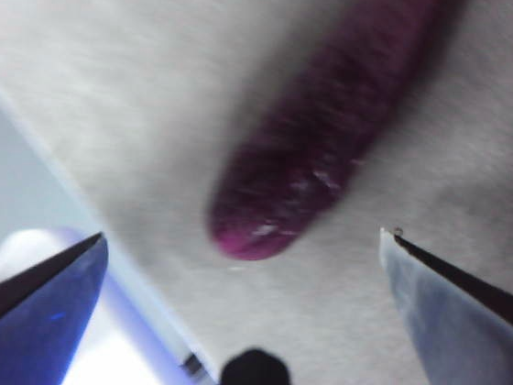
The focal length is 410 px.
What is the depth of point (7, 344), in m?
0.076
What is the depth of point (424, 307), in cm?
10.0
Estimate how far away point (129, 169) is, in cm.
21.4
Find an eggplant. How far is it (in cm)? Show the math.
Location: (289, 171)
Edges: (308, 64), (383, 124)
Span in pixels = √((383 - 308)² + (124 - 64)²) = 96 px
Real span ≈ 3.6 cm
Depth = focal length × real span / span in pixels = 410 × 3.6 / 96 = 15.4 cm
